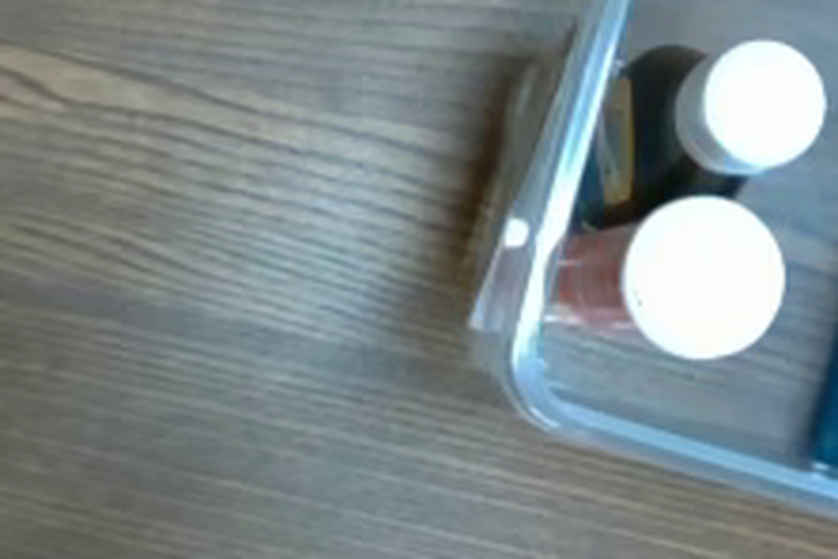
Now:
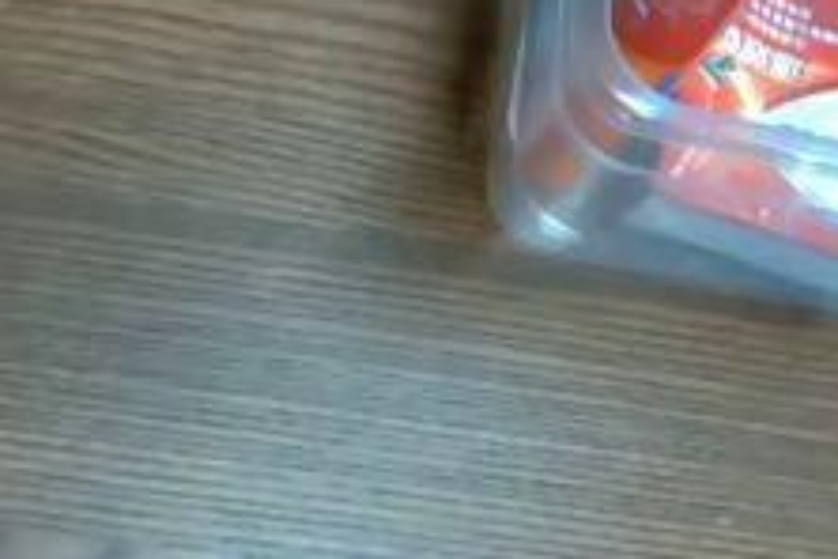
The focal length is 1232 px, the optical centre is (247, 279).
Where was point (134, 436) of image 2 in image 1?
[141, 506]
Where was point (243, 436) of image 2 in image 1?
[228, 514]
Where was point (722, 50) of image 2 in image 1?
hidden
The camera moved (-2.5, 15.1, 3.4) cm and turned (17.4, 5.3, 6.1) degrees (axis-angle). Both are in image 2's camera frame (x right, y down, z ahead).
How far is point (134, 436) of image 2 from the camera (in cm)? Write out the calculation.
Match in image 1: (141, 506)
Lens distortion: small
Corrected for the turn = (141, 506) rotated by (-17.4, -5.3, -6.1) degrees = (55, 953)
Shift in y = 953 - 436 = 517 px
Pixels from centre = 953 - 279 = 674 px
Depth = (focal length × move down - pixels from centre × move ahead) / shift = (1232 × 15.1 - 674 × 3.4) / 517 = (18603.2 - 2291.6) / 517 = 16311.6 / 517 = 31.6 cm
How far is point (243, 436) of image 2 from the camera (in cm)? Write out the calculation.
Match in image 1: (228, 514)
Lens distortion: small
Corrected for the turn = (228, 514) rotated by (-17.4, -5.3, -6.1) degrees = (154, 949)
Shift in y = 949 - 436 = 513 px
Pixels from centre = 949 - 279 = 670 px
Depth = (focal length × move down - pixels from centre × move ahead) / shift = (1232 × 15.1 - 670 × 3.4) / 513 = (18603.2 - 2278) / 513 = 16325.2 / 513 = 31.8 cm
